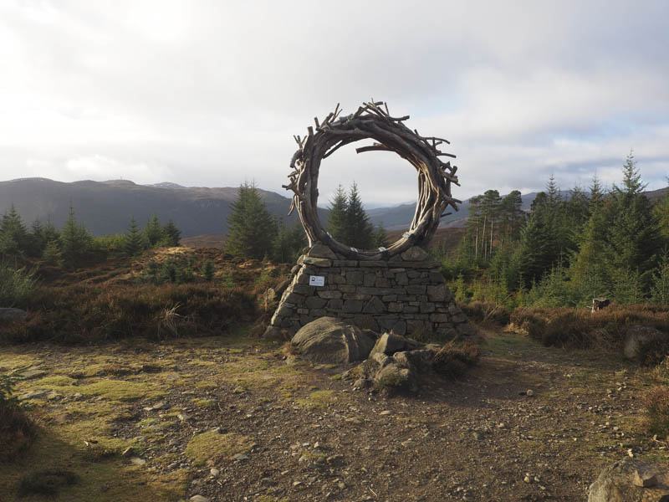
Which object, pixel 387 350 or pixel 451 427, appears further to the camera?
pixel 387 350

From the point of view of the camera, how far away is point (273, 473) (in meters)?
3.49

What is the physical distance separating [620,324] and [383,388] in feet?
20.1

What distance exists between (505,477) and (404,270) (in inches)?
214

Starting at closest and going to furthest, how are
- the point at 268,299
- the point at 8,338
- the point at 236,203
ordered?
1. the point at 8,338
2. the point at 268,299
3. the point at 236,203

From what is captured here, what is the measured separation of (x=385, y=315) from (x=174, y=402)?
490 centimetres

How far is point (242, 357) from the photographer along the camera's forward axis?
7215 millimetres

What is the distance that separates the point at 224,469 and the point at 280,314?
5.06 metres

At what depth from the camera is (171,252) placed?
77.6ft

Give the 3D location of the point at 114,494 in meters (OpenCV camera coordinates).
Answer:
(-1.84, 2.03, 3.11)

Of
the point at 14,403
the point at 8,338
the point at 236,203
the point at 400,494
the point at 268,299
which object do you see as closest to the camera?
the point at 400,494

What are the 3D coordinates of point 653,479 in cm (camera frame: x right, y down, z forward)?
(224, 160, 261)

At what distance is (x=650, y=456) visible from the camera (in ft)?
12.2

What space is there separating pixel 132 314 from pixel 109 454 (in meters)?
5.33

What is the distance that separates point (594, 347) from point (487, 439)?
203 inches

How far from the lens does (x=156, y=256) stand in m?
23.4

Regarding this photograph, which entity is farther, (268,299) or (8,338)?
(268,299)

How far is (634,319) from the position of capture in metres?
8.10

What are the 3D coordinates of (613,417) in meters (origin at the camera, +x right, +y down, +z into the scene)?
(3.57, 2.12, 4.75)

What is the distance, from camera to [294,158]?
29.0ft

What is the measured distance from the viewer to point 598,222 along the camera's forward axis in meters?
21.3

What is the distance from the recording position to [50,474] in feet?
10.5

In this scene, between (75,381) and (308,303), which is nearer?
(75,381)
